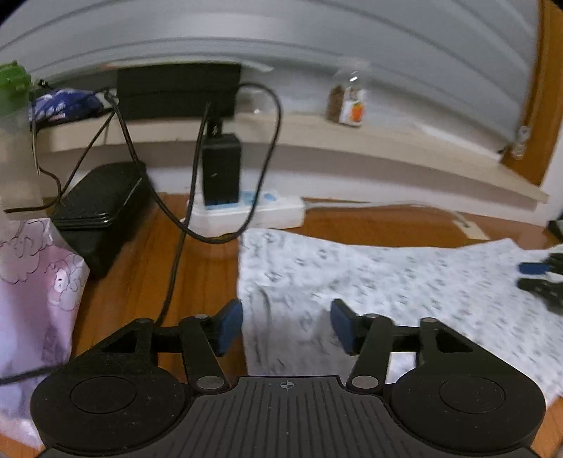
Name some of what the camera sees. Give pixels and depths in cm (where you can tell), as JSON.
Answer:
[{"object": "white power strip", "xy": [246, 211], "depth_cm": 26.0}, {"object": "loose black cable", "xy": [177, 254]}]

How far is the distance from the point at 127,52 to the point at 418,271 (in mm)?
443

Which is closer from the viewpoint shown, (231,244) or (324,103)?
(231,244)

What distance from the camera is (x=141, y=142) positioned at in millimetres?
233

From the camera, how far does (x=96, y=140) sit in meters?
0.217

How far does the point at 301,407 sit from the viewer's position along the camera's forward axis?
5.1 cm

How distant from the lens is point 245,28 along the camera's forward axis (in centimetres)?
25.6

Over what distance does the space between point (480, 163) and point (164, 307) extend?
50.0 cm

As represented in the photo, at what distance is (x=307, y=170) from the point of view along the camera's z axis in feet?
1.103

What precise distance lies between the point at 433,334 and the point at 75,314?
0.707ft

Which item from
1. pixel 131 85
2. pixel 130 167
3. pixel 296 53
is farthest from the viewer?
pixel 296 53

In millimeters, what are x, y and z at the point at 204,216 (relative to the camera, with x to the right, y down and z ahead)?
(-82, -24, 245)

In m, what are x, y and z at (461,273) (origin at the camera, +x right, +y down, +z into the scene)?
(0.189, 0.036, 0.244)

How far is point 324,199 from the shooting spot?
364 millimetres

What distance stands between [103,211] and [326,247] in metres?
0.198

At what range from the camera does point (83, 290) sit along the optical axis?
15.5 centimetres

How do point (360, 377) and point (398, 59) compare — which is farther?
point (398, 59)

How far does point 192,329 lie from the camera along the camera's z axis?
8.6 cm
